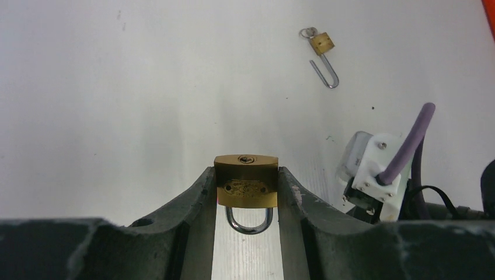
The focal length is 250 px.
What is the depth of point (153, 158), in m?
0.280
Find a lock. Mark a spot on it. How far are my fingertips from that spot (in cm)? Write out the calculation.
Where the fingertips would meet: at (248, 172), depth ≈ 14.9 cm
Lock: at (322, 44), depth ≈ 37.4 cm
Ahead = object depth − fingertip depth = 37.4 − 14.9 = 22.5 cm
Right of the fingertips ≈ 10.8 cm
Down from the fingertips ≈ -16.3 cm
Total distance = √(ahead² + right² + down²) = √(22.5² + 10.8² + (-16.3)²) = 29.8 cm
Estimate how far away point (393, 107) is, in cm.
40.8
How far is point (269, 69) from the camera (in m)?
0.349
